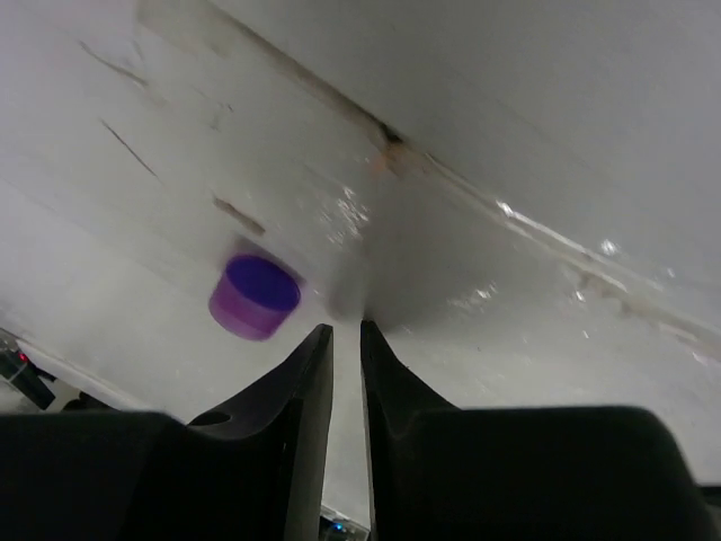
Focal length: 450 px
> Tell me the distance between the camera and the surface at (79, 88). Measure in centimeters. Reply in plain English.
Measured from the camera, the surface at (79, 88) is 11.9 cm away.
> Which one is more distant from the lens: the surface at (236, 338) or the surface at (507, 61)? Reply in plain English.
Given the surface at (236, 338) and the surface at (507, 61), the farther one from the lens is the surface at (236, 338).
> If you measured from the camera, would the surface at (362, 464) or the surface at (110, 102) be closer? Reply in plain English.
Comparing the surface at (362, 464) and the surface at (110, 102), the smaller distance from the camera belongs to the surface at (110, 102).
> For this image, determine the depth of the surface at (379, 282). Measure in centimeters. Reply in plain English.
The z-distance from the camera to the surface at (379, 282) is 13.6 cm.
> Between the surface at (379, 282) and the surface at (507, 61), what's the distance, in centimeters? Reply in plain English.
Going straight from the surface at (379, 282) to the surface at (507, 61) covers 7.5 cm.
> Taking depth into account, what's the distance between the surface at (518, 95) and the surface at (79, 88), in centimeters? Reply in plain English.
The Euclidean distance from the surface at (518, 95) to the surface at (79, 88) measures 11.4 cm.
